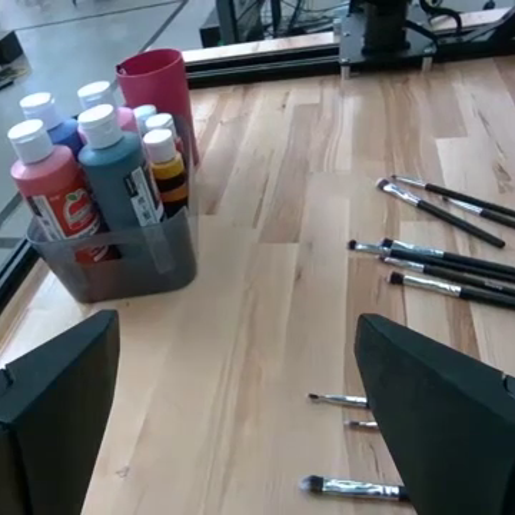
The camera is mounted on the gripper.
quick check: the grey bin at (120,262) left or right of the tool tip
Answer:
left
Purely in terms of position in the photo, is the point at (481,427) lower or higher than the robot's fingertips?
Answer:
lower
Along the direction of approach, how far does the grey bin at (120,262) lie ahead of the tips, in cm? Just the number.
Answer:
27.4
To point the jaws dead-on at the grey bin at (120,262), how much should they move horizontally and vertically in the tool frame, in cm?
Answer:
7.6 to the left, then 8.0 down
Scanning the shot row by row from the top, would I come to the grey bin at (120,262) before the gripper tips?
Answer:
yes
